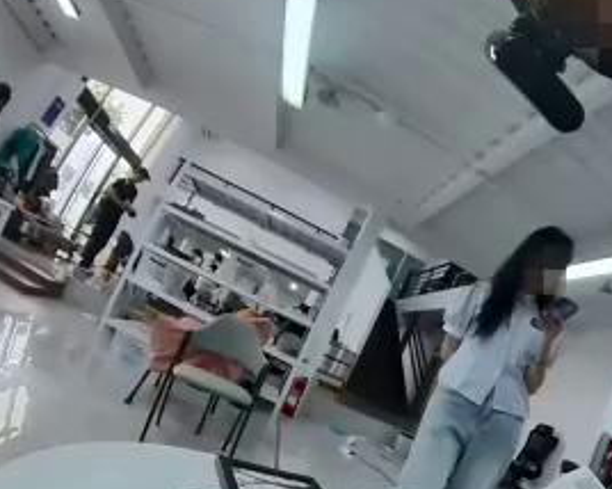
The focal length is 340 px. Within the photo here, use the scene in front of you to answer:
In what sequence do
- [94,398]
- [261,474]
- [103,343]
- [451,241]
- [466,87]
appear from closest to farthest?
[261,474]
[94,398]
[466,87]
[103,343]
[451,241]

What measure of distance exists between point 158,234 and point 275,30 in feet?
7.56

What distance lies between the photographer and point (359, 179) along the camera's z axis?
14.233 feet

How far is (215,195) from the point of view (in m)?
4.10

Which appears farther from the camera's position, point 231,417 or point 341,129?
point 341,129

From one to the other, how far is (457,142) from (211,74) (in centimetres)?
267.8

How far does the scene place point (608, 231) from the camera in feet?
8.12

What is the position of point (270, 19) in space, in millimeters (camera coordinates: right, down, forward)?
(-335, -1801, 2705)

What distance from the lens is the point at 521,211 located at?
120.93 inches

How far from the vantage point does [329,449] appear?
2.83 metres

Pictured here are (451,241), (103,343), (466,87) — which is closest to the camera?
(466,87)

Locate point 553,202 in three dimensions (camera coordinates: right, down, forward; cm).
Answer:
(219.4, -49.3, 267.9)

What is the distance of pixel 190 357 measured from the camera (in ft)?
6.97

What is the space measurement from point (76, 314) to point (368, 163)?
12.033 ft

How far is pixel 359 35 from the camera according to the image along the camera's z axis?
2.45 meters

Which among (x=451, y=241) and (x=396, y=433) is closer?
(x=396, y=433)

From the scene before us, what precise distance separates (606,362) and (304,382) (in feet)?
13.16

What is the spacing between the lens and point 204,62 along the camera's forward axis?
365.9cm

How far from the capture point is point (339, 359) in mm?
5500

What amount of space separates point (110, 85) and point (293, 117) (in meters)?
2.80

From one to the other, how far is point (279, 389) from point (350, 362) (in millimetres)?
2261

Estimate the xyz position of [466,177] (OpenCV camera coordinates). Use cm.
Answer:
(147.3, -68.9, 306.9)

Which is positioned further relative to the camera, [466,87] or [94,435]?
[466,87]
